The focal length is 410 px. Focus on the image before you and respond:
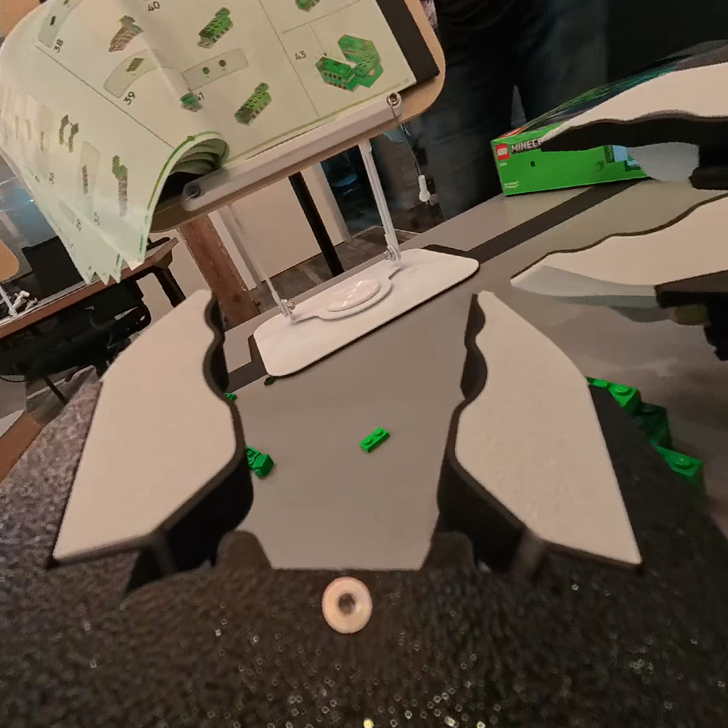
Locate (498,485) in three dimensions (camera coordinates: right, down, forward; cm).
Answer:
(2.2, 1.9, 7.2)

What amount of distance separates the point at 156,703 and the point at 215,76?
399 mm

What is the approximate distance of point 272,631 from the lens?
0.051 meters

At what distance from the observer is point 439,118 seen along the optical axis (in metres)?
0.889

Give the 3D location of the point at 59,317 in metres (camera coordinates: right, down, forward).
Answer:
(-1.142, -0.189, 1.461)

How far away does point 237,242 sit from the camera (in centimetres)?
352.0

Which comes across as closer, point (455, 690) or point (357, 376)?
point (455, 690)

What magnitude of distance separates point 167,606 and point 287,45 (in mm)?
412

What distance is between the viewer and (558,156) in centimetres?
46.1

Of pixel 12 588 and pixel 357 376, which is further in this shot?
pixel 357 376

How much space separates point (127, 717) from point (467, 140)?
3.490ft

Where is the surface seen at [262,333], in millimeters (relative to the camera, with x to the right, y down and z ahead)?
(-116, -40, 458)

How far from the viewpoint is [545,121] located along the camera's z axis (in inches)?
18.90

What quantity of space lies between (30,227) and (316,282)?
235.7cm

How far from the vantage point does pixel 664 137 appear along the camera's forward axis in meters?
0.172

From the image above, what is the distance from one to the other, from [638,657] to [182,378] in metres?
0.085

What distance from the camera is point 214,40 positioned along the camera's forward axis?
0.309 metres

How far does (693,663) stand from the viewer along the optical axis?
2.17 inches

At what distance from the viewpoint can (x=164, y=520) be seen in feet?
0.210

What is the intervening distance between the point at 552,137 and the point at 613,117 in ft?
0.094
